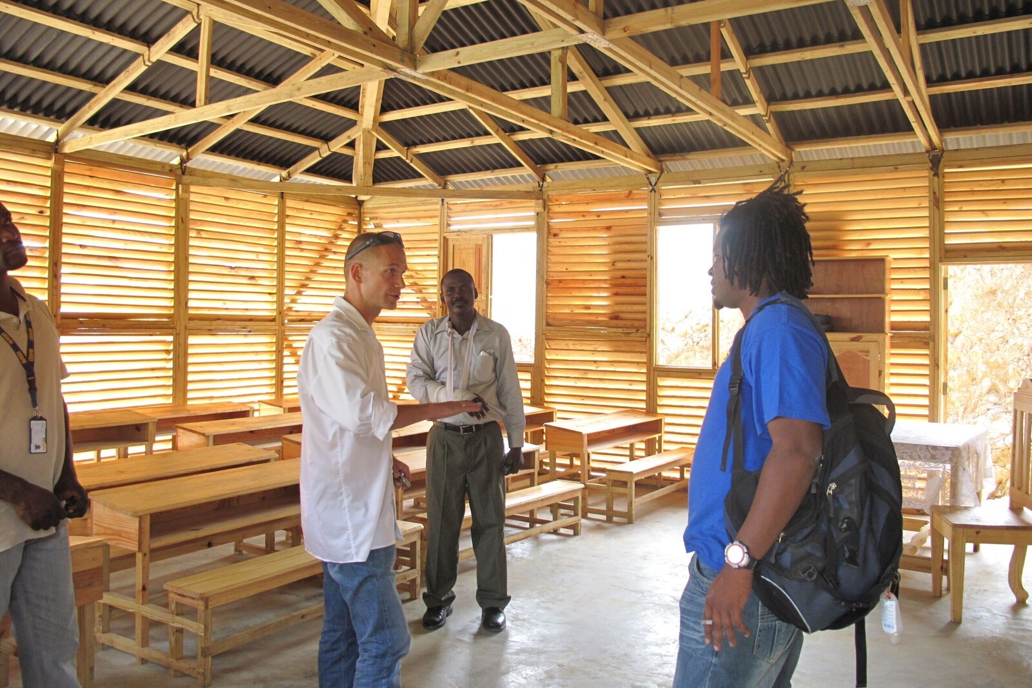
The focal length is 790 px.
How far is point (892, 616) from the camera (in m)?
1.965
